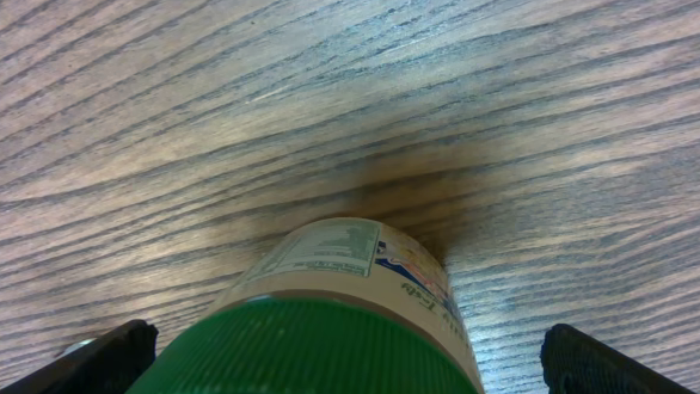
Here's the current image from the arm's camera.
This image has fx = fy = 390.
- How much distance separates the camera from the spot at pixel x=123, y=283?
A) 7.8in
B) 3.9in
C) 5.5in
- C
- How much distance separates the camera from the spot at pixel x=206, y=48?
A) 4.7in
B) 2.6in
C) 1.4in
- A
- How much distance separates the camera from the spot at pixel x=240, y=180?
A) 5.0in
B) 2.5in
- A
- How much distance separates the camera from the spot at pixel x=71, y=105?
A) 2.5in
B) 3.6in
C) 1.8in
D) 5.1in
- D
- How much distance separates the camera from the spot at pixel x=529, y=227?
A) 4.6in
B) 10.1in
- A
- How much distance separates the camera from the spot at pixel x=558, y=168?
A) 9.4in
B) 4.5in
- B
